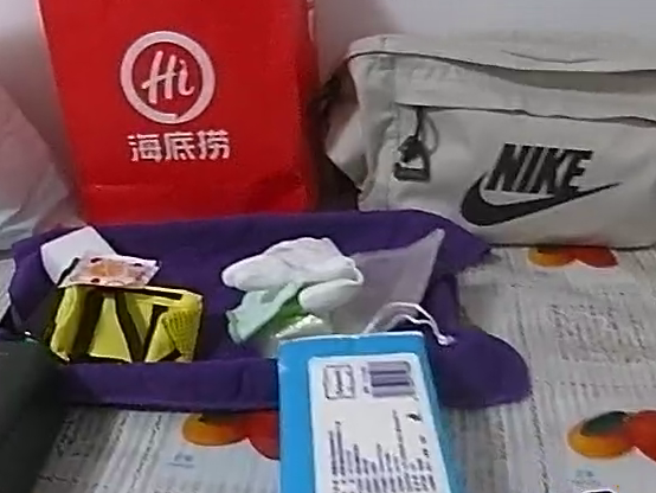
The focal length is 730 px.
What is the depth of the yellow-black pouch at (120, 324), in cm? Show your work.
Real size: about 11.1 cm
Edge pixels: (48, 317), (199, 333)
Size in pixels = sqrt((199 - 48)^2 + (333 - 317)^2) = 152 px
Distance from the camera = focal length * real size / size in pixels = 730 * 11.1 / 152 = 53.3 cm
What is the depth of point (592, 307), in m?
0.543
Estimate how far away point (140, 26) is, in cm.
60.3
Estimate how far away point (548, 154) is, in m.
0.579
